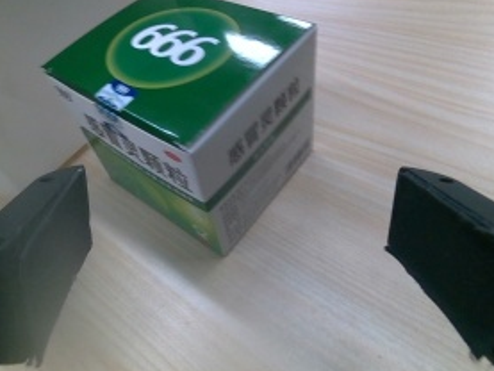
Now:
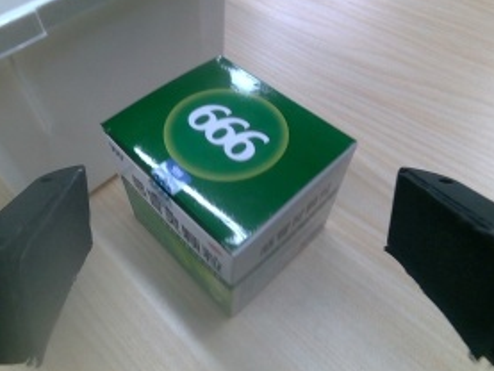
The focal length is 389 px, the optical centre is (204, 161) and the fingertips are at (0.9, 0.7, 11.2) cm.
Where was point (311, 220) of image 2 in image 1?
[288, 129]
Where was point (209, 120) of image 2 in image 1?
[154, 38]
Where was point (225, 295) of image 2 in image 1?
[207, 223]
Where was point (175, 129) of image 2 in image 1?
[119, 53]
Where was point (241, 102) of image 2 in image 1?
[187, 16]
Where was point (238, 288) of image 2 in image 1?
[217, 209]
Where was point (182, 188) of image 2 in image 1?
[129, 102]
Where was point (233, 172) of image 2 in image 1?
[182, 76]
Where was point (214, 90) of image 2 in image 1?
[158, 12]
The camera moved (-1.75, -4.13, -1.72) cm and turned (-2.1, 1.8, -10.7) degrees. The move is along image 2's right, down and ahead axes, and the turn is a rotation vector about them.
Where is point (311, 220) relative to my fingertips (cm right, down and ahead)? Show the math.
Same point in image 1: (288, 129)
Lens distortion: small
Corrected for the turn = (288, 129) rotated by (2.1, -1.8, 10.7) degrees = (281, 130)
Disparity in y = 130 - 220 = -90 px
Pixels from centre = 130 - 161 = -31 px
Depth = (focal length * move down - pixels from centre * move ahead) / disparity = (389 * (-4.13) - (-31) * (-1.72)) / (-90) = (-1606.57 - 53.32) / (-90) = -1659.89 / (-90) = 18.4 cm
Right of the camera = (x - centre x) * depth / focal length = (311 - 204) * 18.4 / 389 = 5.1 cm
Down from the camera = (y - centre y) * depth / focal length = (220 - 161) * 18.4 / 389 = 2.8 cm
Offset = (right, down, depth) - fingertips = (5.1, 2.8, 18.4) - (0.9, 0.7, 11.2) = (4.2, 2.1, 7.2) cm
Would the fingertips close on that exact spot? no
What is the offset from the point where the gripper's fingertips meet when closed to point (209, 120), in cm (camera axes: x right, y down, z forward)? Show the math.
Same point in image 1: (154, 38)
Lens distortion: small
Corrected for the turn = (154, 38) rotated by (2.1, -1.8, 10.7) degrees = (166, 13)
Disparity in y = 13 - 120 = -107 px
Pixels from centre = 13 - 161 = -148 px
Depth = (focal length * move down - pixels from centre * move ahead) / disparity = (389 * (-4.13) - (-148) * (-1.72)) / (-107) = (-1606.57 - 254.56) / (-107) = -1861.13 / (-107) = 17.4 cm
Right of the camera = (x - centre x) * depth / focal length = (209 - 204) * 17.4 / 389 = 0.2 cm
Down from the camera = (y - centre y) * depth / focal length = (120 - 161) * 17.4 / 389 = -1.8 cm
Offset = (right, down, depth) - fingertips = (0.2, -1.8, 17.4) - (0.9, 0.7, 11.2) = (-0.7, -2.5, 6.2) cm
Would the fingertips close on that exact spot? no
